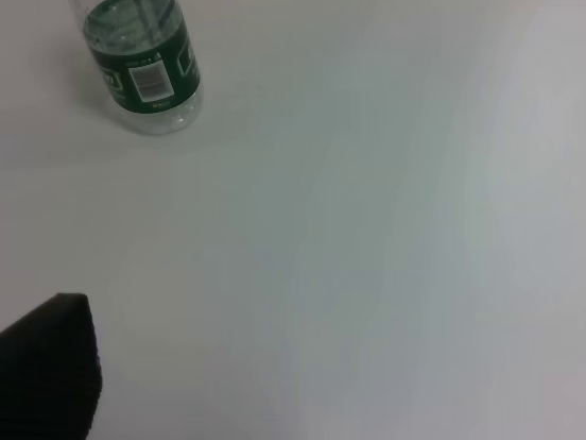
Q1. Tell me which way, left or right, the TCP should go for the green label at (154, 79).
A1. left

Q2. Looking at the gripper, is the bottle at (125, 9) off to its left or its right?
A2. left

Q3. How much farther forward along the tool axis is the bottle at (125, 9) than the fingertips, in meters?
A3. 0.272 m

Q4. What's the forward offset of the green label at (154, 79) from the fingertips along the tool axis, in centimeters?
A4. 28.9 cm

